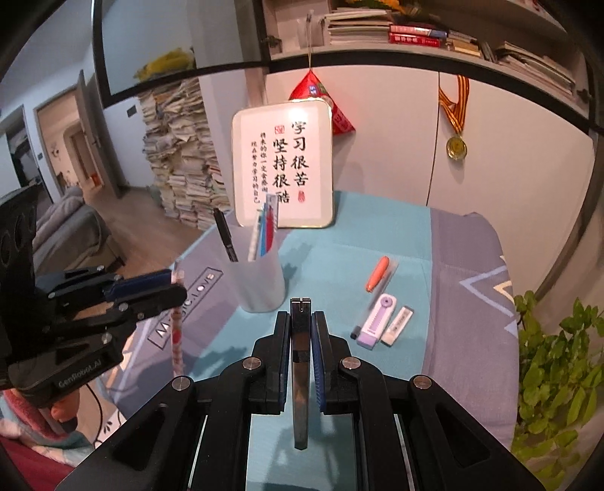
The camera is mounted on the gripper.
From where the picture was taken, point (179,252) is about 130.0 cm away.
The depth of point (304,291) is 32.1 cm.
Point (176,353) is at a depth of 16.8 cm.
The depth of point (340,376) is 7.6 cm.
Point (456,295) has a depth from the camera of 27.7 cm.
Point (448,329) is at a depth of 24.3 cm.
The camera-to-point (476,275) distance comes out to 29.5 cm.
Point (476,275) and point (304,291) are 27.8 cm apart.
